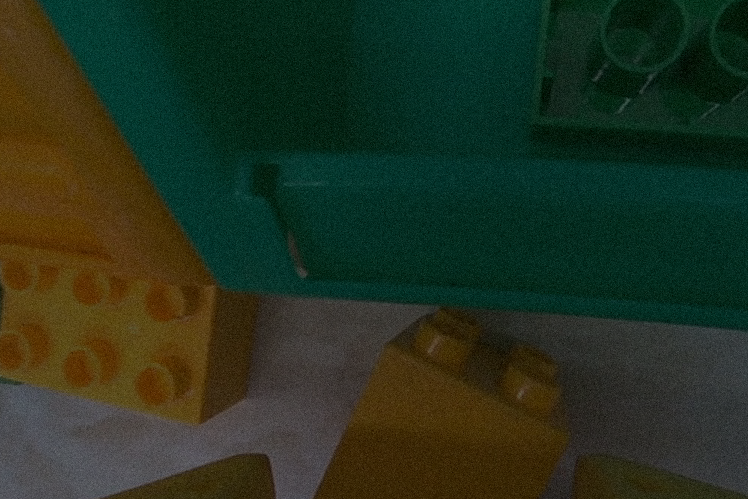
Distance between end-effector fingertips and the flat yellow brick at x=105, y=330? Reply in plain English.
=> The flat yellow brick at x=105, y=330 is located 69 millimetres from the end effector's fingertips.
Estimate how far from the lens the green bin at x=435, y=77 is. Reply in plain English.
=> Looking through the camera, the green bin at x=435, y=77 is about 115 millimetres away.
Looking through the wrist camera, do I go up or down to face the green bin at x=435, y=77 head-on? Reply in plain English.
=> From the wrist cam's viewpoint, getting the tool on the green bin at x=435, y=77 means going up.
